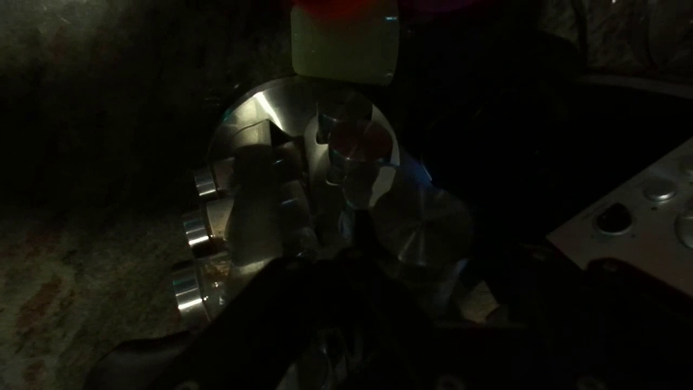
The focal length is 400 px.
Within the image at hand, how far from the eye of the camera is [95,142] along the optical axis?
368 millimetres

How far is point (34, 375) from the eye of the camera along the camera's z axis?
0.477 meters

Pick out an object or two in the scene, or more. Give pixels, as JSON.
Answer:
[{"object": "pale green cup", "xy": [345, 51]}]

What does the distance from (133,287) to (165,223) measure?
9.5 cm

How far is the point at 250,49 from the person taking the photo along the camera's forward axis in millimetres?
366

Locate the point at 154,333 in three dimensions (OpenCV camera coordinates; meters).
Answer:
(-0.241, 0.170, 0.492)

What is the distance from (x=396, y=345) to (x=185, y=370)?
0.140ft

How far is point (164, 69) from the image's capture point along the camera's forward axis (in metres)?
0.355

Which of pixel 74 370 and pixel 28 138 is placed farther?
pixel 74 370

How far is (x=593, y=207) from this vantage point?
244 mm

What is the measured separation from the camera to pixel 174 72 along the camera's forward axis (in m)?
0.358

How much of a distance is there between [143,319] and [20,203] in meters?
0.184

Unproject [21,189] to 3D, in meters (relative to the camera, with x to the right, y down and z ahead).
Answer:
(-0.306, -0.006, 0.371)

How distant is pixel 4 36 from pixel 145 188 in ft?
0.531

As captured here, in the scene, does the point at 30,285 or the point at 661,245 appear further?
the point at 30,285

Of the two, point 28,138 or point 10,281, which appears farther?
point 10,281

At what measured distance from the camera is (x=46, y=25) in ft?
1.041

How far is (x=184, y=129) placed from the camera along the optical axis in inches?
15.10
